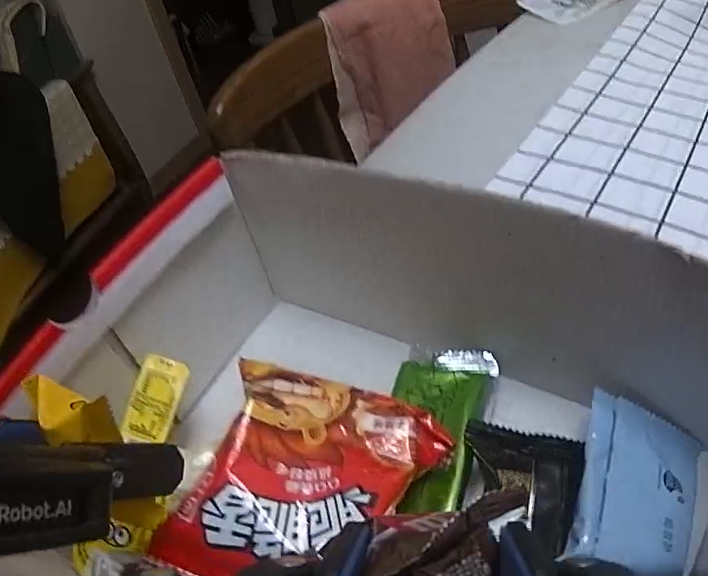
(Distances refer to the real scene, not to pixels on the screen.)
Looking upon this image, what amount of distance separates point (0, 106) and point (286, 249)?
4.848 ft

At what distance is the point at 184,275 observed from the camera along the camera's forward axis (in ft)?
1.00

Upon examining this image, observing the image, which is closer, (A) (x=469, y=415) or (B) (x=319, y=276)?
(A) (x=469, y=415)

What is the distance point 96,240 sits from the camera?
5.907 feet

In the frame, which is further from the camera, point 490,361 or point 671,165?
point 671,165

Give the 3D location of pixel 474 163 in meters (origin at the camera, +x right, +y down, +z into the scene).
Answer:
(0.087, -0.094, 0.437)

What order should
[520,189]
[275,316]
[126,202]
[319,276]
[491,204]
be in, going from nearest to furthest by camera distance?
[491,204], [319,276], [275,316], [520,189], [126,202]

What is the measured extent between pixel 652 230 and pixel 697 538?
0.669 ft

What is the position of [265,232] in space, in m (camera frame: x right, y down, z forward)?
(-0.049, -0.031, 0.333)

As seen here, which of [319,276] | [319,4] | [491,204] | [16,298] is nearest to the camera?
[491,204]

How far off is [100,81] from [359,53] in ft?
4.55

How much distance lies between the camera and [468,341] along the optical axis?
295 mm

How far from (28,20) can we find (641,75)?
5.565 feet

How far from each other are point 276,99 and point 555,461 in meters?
0.55

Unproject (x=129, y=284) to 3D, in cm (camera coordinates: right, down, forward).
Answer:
(-10.8, -0.5, 27.6)

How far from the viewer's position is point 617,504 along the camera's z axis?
204mm

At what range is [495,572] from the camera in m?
0.13

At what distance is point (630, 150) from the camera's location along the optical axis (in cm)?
41.3

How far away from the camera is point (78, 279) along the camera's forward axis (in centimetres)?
174.4

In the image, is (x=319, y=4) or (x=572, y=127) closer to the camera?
(x=572, y=127)

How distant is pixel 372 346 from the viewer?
331 mm

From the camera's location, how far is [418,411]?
0.775ft

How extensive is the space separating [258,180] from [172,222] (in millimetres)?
48
